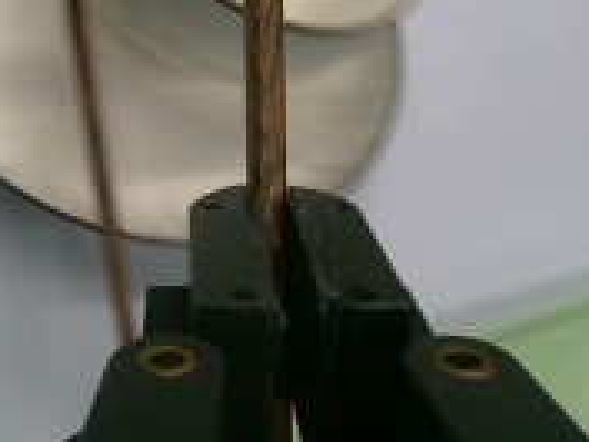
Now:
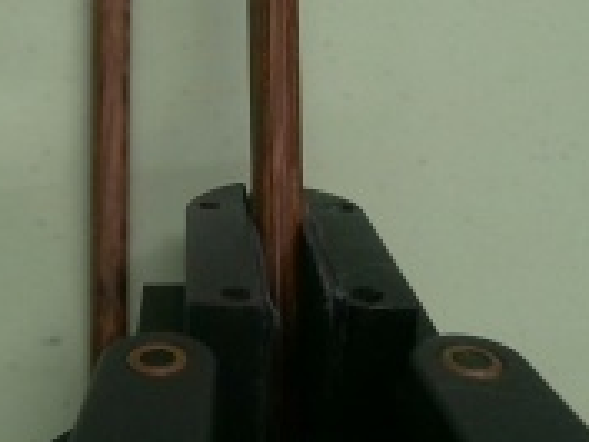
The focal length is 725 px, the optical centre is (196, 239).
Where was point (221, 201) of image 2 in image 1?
on the gripper
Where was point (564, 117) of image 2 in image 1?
out of view
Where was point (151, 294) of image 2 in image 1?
on the gripper
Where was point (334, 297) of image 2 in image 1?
on the gripper
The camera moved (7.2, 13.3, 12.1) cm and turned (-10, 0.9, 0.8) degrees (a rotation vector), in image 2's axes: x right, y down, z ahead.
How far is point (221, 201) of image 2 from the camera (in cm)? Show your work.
Same point in image 1: it moves with the camera, so can't triangulate
Depth by eye ≈ 9.4 cm
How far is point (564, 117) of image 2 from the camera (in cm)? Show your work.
Same point in image 1: out of view, so can't triangulate
Depth by eye ≈ 14.2 cm
